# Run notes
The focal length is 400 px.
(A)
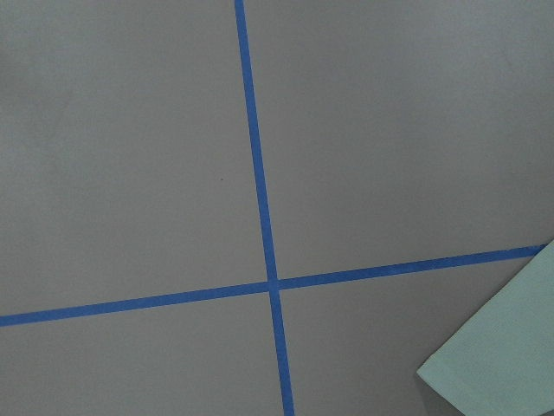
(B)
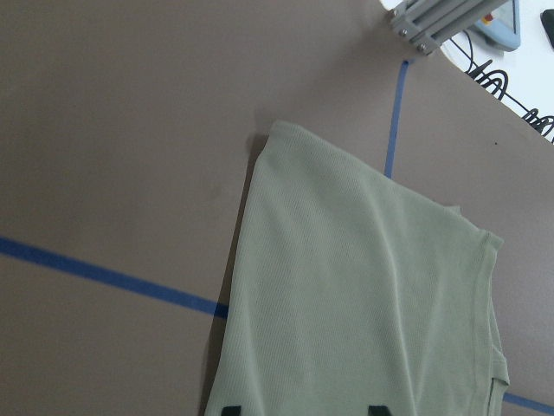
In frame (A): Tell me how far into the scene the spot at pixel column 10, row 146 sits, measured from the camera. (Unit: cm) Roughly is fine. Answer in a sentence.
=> From the look of it, the spot at pixel column 10, row 146 is 42 cm from the camera.
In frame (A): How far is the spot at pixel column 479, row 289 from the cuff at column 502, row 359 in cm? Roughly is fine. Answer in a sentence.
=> Measured in 3D, the distance from the spot at pixel column 479, row 289 to the cuff at column 502, row 359 is 7 cm.
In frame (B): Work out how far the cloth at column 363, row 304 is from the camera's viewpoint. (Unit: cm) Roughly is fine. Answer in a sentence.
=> The picture puts the cloth at column 363, row 304 at a depth of 37 cm.
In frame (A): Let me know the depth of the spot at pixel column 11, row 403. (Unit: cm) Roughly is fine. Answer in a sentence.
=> The camera sees the spot at pixel column 11, row 403 at a depth of 38 cm.
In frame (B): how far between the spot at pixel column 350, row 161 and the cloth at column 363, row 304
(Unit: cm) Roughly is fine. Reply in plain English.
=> Straight-line distance, the spot at pixel column 350, row 161 to the cloth at column 363, row 304: 14 cm.
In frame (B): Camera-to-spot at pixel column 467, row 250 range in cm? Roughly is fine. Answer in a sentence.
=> The scene depth at the spot at pixel column 467, row 250 is 47 cm.
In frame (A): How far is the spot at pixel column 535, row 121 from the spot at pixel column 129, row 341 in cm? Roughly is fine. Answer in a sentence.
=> Between the spot at pixel column 535, row 121 and the spot at pixel column 129, row 341, the distance is 47 cm.
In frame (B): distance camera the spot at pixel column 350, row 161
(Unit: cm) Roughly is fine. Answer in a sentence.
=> The estimated depth of the spot at pixel column 350, row 161 from the camera is 40 cm.
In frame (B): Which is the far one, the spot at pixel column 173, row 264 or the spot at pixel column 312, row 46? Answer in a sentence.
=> When the spot at pixel column 173, row 264 and the spot at pixel column 312, row 46 are compared by camera distance, the farther is the spot at pixel column 312, row 46.
